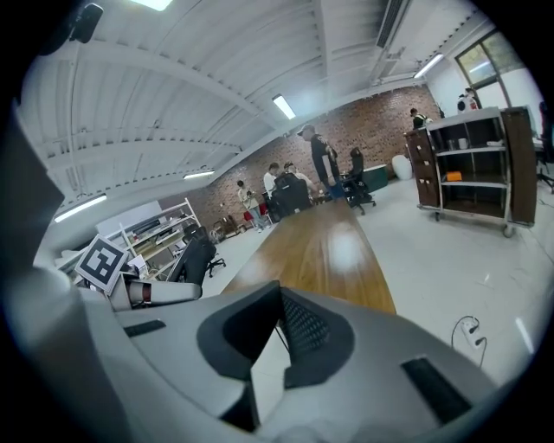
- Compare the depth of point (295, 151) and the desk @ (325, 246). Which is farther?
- point (295, 151)
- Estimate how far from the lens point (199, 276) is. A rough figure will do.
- 20 centimetres
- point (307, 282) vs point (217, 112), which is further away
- point (217, 112)
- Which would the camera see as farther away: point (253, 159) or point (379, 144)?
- point (253, 159)
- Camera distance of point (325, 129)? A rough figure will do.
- 292 centimetres
